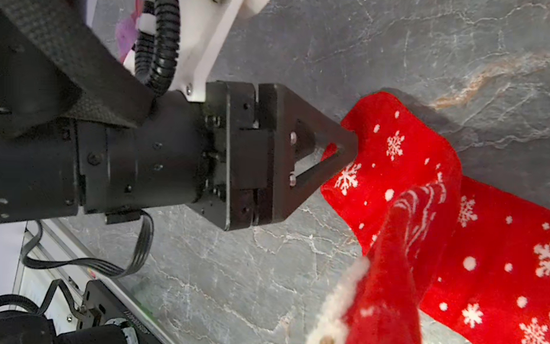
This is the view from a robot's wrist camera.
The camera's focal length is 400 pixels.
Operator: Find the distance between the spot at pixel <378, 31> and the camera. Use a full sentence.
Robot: Measured from the camera, the spot at pixel <378, 31> is 26.9 cm away.
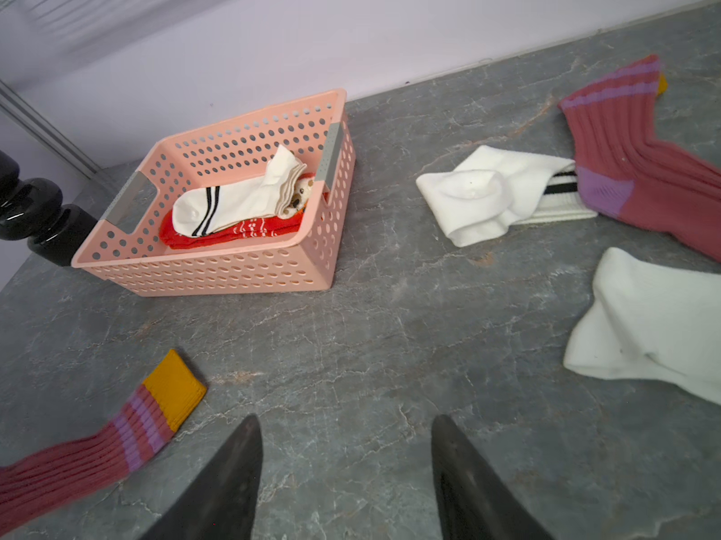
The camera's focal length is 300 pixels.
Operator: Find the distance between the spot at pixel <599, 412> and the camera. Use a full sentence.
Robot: Measured from the camera, the spot at pixel <599, 412> is 19.7 cm away.
